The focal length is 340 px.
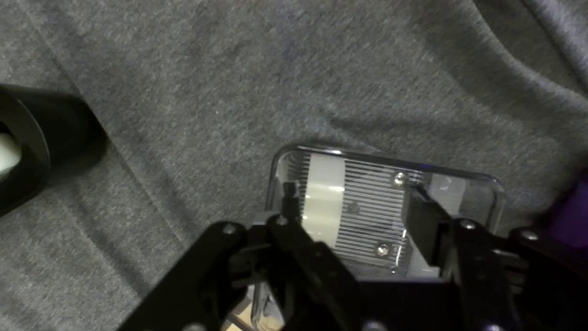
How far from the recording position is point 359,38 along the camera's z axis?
0.658 ft

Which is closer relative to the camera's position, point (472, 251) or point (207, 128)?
point (472, 251)

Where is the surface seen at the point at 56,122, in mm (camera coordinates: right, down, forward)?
(-129, -24, 183)

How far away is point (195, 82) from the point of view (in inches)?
8.43

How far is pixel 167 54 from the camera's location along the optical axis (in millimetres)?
210

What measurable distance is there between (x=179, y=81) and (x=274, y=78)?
61mm

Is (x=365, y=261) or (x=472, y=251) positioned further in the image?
(x=365, y=261)

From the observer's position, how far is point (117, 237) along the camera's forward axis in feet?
0.801

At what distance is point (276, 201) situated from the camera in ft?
0.709

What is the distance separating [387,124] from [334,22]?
0.070 meters

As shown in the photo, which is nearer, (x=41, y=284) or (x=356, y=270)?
(x=356, y=270)

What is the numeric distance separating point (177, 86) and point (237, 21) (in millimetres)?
56

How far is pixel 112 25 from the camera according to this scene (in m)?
0.208

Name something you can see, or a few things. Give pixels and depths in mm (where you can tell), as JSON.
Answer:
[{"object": "white tape roll", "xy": [324, 197], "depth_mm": 201}, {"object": "small clear container", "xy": [499, 197]}]

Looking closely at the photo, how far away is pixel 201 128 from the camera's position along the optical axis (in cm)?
22.1

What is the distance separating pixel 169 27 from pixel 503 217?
0.792ft

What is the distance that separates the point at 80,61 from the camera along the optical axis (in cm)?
21.3

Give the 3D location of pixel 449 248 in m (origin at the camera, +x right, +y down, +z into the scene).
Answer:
(0.056, 0.030, 0.123)
